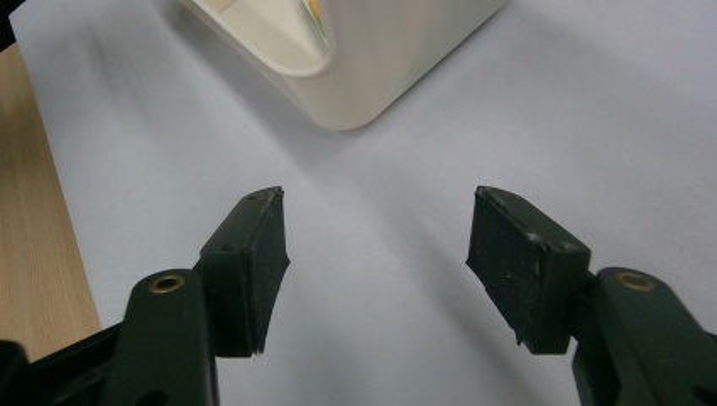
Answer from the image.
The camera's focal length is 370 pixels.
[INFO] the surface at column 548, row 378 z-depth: 116 mm
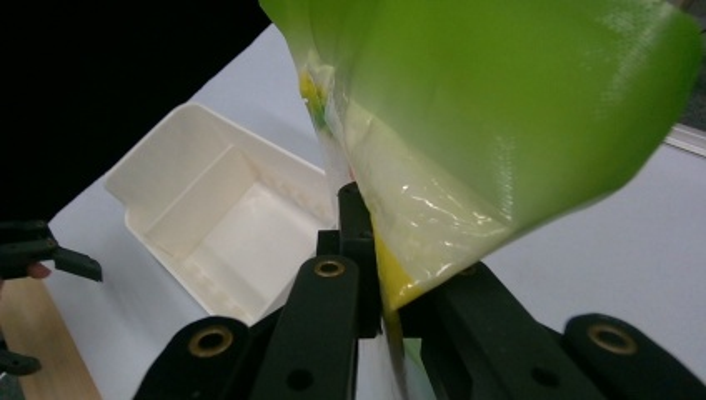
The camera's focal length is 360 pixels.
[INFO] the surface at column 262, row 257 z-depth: 373 mm
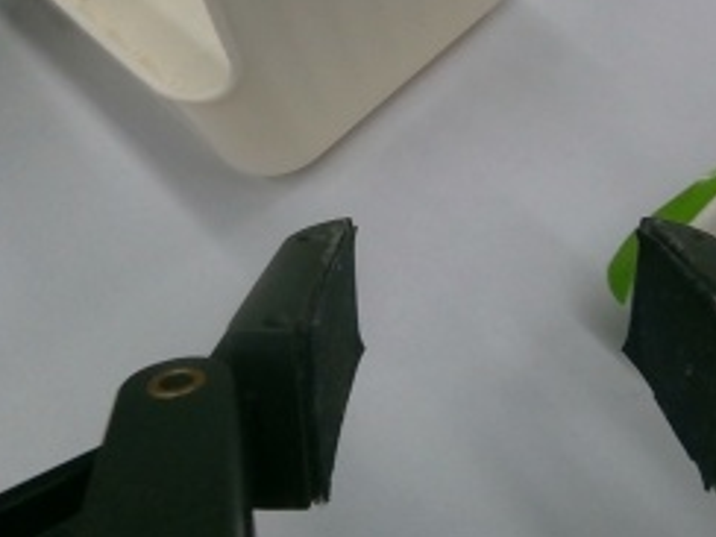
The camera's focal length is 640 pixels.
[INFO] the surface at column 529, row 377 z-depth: 164 mm
